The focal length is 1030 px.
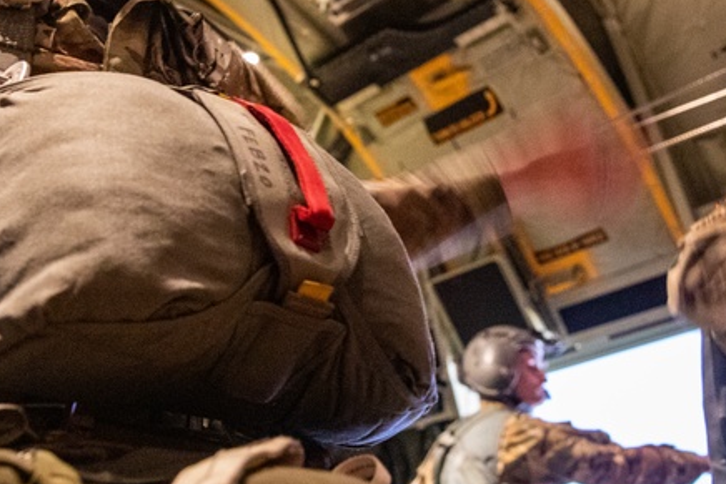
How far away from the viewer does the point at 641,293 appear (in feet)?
17.9

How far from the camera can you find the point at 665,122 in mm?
5618

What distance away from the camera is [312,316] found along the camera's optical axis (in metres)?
1.20

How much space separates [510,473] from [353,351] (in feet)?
13.3

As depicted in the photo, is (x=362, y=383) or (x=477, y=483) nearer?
(x=362, y=383)

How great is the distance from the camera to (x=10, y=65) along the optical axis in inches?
56.6

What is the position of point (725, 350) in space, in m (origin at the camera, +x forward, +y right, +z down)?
(3.12, 1.04, 0.31)

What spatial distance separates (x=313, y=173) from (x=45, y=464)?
0.49m

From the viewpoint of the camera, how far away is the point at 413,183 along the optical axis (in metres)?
1.84

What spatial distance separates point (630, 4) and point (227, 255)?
16.0 ft

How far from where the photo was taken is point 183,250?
3.57 feet

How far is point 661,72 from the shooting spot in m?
5.58

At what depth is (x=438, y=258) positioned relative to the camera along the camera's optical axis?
193 centimetres

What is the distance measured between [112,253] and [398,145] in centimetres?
482

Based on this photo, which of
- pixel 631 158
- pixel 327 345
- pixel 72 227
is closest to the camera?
pixel 72 227

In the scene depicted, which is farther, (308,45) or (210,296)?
(308,45)

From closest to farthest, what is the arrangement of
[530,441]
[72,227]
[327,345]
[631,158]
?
[72,227]
[327,345]
[631,158]
[530,441]

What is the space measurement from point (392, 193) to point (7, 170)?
2.78 ft

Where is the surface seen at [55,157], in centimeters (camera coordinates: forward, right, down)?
(109, -33, -9)

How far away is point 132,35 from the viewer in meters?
1.62

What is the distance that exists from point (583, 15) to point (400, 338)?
4.55 metres

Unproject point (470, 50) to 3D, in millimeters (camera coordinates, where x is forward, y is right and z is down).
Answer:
(5401, 558, -1006)

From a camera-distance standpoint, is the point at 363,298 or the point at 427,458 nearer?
the point at 363,298
